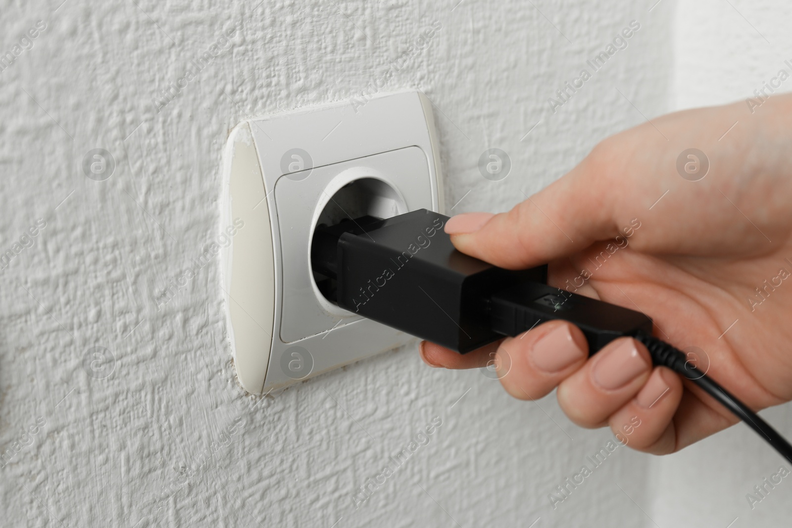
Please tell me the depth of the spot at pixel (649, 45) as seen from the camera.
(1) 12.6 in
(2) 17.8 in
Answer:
1
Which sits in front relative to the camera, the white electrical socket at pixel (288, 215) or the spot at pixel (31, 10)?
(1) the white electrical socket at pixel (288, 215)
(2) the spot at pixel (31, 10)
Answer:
2
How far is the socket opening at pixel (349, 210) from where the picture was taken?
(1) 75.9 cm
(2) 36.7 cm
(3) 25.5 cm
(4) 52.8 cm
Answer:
3
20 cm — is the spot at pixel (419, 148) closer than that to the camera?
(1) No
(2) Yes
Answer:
1
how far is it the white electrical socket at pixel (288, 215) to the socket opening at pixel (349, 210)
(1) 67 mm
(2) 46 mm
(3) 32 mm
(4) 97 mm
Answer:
3
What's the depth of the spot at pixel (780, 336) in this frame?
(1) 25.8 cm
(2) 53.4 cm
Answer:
1
